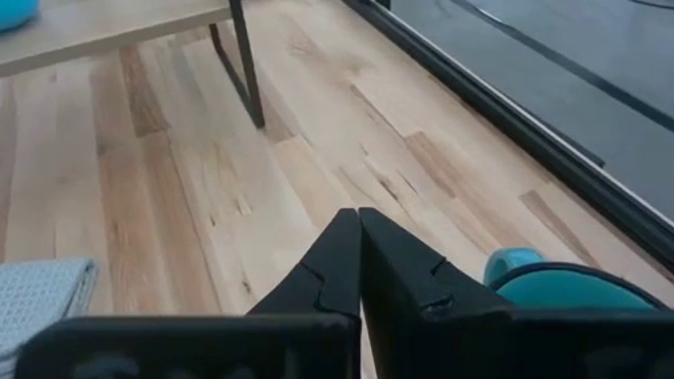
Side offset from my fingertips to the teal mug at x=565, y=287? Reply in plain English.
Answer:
127 millimetres right, approximately.
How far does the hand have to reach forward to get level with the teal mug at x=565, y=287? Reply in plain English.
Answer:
97 millimetres or so.
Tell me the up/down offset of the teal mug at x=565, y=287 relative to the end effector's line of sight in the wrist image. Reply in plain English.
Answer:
Shift 98 millimetres down to line up.
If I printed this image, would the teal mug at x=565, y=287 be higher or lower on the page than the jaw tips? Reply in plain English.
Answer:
In the image, the teal mug at x=565, y=287 appears lower than the jaw tips.
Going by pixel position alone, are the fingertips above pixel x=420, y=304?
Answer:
Yes.
